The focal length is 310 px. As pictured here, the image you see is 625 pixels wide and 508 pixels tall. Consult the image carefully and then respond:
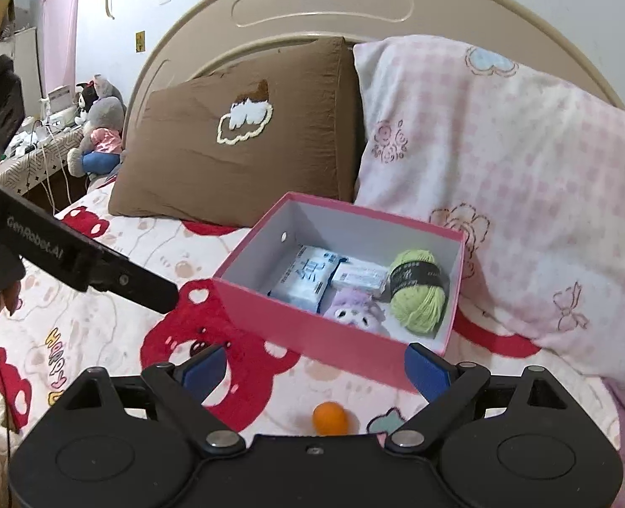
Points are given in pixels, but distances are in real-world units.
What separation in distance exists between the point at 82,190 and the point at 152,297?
4.362ft

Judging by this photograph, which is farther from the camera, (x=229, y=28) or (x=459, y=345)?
(x=229, y=28)

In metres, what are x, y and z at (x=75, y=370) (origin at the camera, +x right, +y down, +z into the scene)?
(-0.377, 0.175, 0.365)

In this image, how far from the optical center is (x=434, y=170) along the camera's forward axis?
1.371 feet

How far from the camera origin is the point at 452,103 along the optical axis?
367 mm

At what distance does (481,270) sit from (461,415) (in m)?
0.41

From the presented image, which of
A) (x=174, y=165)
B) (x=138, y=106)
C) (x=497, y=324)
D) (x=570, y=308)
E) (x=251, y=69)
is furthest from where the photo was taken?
(x=138, y=106)

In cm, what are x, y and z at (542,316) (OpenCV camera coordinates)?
(33.0, 8.3, 35.4)

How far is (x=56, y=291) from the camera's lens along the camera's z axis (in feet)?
1.63

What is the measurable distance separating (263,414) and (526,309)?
1.282 feet

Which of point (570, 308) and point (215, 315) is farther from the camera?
point (215, 315)

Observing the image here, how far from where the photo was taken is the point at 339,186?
1.744ft

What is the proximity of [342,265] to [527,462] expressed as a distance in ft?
1.50

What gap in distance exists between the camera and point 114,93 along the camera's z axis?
1.04 meters

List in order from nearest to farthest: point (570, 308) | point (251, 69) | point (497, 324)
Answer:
point (570, 308)
point (497, 324)
point (251, 69)

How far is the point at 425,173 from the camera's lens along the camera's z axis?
431mm

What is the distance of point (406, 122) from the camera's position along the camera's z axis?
0.42 m

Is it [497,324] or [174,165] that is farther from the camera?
[174,165]

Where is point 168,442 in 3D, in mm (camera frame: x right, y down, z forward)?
(-29, 36, 49)

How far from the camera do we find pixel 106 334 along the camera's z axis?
1.408ft

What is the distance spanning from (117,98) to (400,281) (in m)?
1.33

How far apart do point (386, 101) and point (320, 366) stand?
0.40 meters

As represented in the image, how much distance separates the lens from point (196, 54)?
2.159 ft
